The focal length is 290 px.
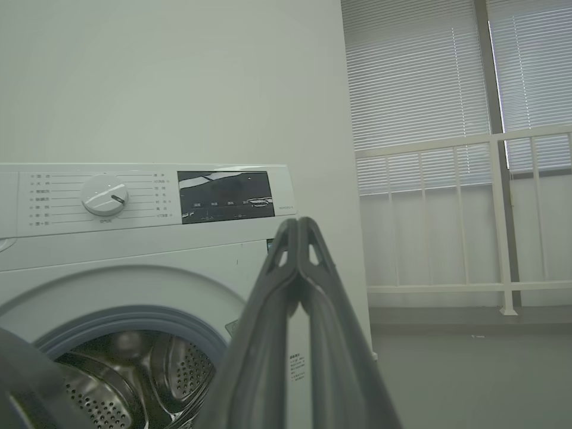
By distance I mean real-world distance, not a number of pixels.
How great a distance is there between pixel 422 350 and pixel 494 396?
38.9 centimetres

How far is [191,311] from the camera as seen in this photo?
465 mm

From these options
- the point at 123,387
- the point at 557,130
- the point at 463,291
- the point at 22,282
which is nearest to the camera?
the point at 22,282

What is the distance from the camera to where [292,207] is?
0.536m

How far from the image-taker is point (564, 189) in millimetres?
1428

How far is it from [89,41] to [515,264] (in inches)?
85.44

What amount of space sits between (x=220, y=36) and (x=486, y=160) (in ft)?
4.955

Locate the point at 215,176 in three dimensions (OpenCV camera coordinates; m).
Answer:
(-0.117, -0.062, 0.494)

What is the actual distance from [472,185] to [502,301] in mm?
738

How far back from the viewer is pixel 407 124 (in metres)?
1.655

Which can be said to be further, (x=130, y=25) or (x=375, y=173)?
(x=375, y=173)

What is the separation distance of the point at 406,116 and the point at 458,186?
0.527m

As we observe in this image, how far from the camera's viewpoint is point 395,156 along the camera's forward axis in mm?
1758

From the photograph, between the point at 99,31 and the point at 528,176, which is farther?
the point at 528,176

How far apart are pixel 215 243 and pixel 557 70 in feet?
6.421

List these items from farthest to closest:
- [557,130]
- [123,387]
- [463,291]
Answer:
[463,291]
[557,130]
[123,387]

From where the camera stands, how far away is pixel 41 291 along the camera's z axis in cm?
38.6

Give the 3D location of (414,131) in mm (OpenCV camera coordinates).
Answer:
(752, -484, 1646)

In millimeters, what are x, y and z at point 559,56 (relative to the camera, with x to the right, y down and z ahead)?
(1439, -837, 1345)

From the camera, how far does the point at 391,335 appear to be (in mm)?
1575

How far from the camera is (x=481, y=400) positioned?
1004 mm

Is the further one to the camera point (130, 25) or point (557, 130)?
point (557, 130)

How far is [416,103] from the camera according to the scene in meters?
1.621
